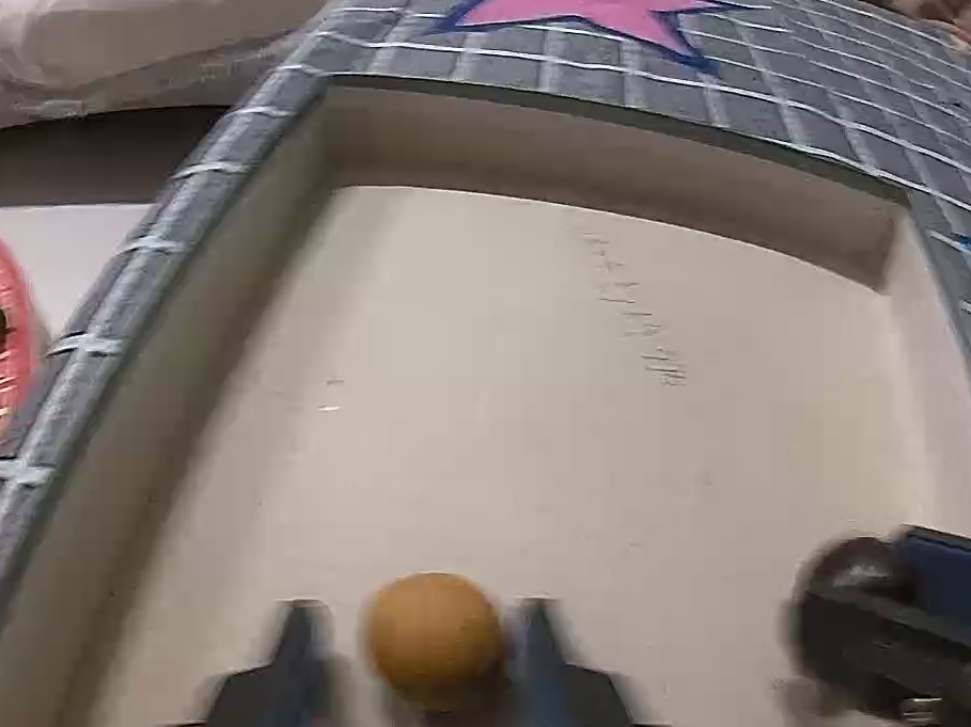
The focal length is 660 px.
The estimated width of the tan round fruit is 24 millimeters.
